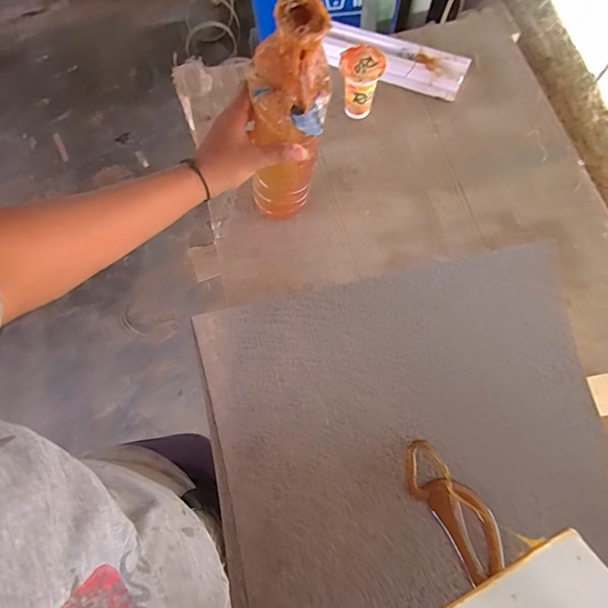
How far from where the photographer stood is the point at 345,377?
0.458 m

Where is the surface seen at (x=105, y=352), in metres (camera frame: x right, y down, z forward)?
(-0.671, 0.162, 1.420)

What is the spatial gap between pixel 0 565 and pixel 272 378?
0.290m

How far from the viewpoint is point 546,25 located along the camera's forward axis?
1066 mm

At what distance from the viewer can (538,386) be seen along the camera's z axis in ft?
1.538

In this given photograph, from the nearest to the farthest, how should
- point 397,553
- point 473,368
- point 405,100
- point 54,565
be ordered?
1. point 54,565
2. point 397,553
3. point 473,368
4. point 405,100

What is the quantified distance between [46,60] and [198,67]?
5.292 feet

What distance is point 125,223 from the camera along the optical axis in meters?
0.407

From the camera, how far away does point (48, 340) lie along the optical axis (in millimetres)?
1423

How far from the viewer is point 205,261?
5.024 ft

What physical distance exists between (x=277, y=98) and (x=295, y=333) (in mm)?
241

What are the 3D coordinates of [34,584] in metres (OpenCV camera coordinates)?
(-0.120, 0.125, 0.188)

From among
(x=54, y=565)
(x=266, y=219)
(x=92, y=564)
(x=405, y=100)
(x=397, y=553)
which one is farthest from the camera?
(x=405, y=100)

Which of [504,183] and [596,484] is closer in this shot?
[596,484]

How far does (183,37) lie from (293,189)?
180.3cm

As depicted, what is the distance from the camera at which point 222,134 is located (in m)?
0.446

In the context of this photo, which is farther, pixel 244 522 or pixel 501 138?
pixel 501 138

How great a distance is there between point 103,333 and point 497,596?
1.408 metres

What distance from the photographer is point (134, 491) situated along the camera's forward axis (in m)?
0.356

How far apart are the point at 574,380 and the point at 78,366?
1.416 metres

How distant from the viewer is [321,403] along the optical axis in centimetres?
45.4

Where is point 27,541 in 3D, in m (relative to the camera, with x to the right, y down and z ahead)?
(-0.130, 0.111, 0.197)

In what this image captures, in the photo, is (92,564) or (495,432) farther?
(495,432)
